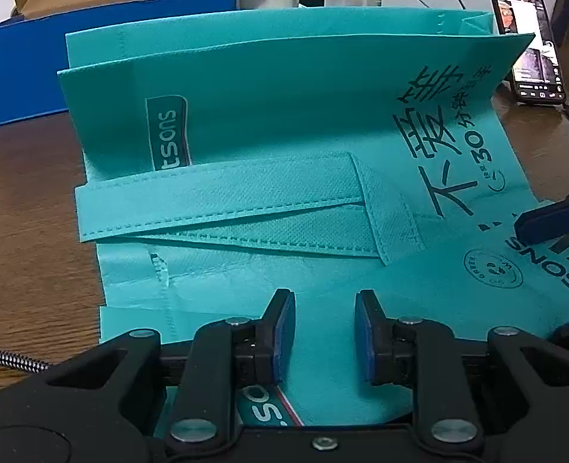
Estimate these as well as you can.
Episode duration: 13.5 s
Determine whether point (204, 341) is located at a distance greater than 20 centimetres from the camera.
No
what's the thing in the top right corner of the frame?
A phone with its screen lit
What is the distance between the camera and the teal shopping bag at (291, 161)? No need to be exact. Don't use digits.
Twenty centimetres
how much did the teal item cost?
Can't tell from the photo
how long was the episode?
13.5 s
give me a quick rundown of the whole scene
A teal bag with a folded strap or handle and dark printed lettering lies on a brown wooden surface. Black gripper fingers reach in from the bottom edge. A blue object sits at the upper left and a phone with a lit screen is at the upper right.
